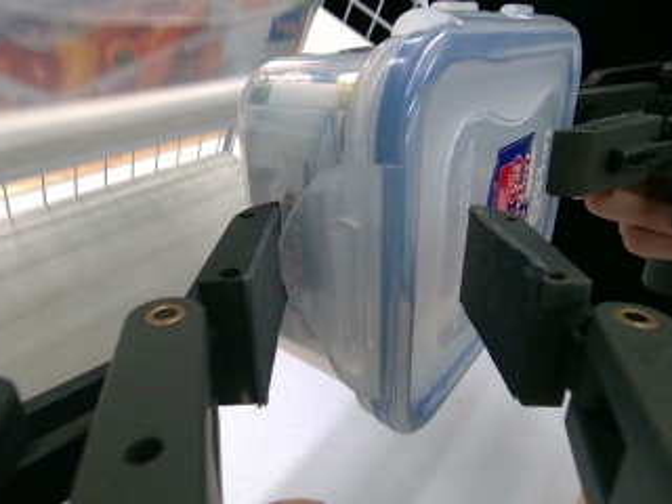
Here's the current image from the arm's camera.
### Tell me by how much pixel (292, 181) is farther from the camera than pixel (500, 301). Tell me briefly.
26 millimetres behind.

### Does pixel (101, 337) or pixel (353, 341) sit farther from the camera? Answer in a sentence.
That's pixel (101, 337).

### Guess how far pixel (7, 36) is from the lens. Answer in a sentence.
I'd estimate 137 millimetres.

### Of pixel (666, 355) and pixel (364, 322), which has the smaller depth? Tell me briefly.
Pixel (666, 355), I think.

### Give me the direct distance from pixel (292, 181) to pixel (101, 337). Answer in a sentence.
I'd say 257 millimetres.

